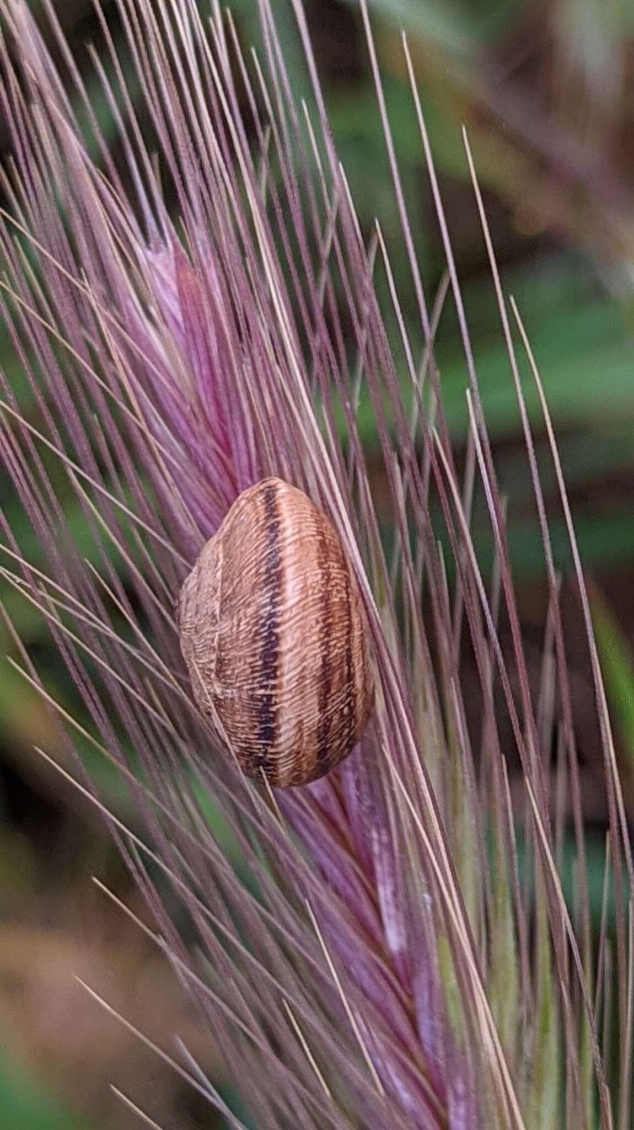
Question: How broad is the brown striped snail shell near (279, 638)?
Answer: roughly 0.9 cm

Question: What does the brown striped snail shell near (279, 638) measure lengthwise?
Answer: roughly 1.4 cm

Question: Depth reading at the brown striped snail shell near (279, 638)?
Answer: roughly 6.5 cm

